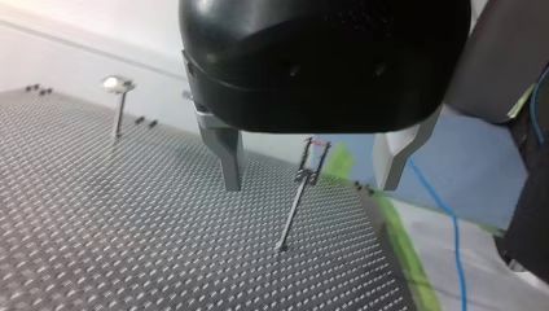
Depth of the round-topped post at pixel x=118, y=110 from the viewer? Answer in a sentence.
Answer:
The round-topped post at pixel x=118, y=110 appears at a camera distance of 75.2 cm.
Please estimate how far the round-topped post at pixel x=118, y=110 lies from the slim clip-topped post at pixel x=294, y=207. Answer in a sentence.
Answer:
As the crow flies, the round-topped post at pixel x=118, y=110 to the slim clip-topped post at pixel x=294, y=207 is 41.9 cm.
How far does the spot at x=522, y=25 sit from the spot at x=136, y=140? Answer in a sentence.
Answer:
From the spot at x=136, y=140 to the spot at x=522, y=25 it is 126.4 cm.
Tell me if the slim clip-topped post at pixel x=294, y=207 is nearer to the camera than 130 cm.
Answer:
Yes
